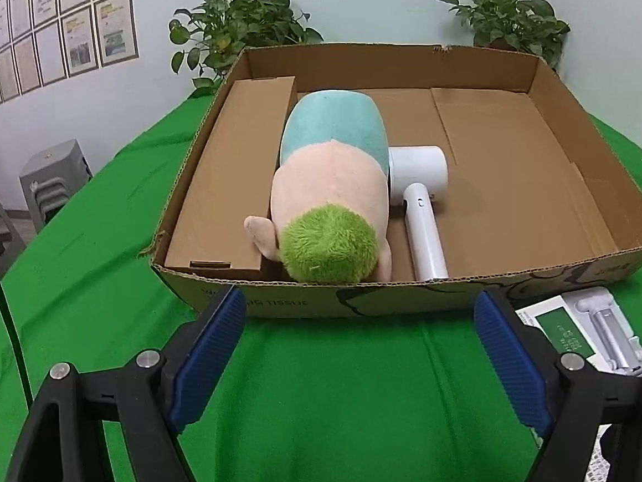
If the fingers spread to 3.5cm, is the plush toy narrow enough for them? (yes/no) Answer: no
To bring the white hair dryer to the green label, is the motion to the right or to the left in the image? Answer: right
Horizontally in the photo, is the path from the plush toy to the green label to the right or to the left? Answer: right
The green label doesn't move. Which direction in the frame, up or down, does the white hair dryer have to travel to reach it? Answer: down
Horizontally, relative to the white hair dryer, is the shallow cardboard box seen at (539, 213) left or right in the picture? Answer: right
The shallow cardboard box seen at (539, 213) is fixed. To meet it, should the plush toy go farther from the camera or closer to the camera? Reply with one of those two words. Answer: farther
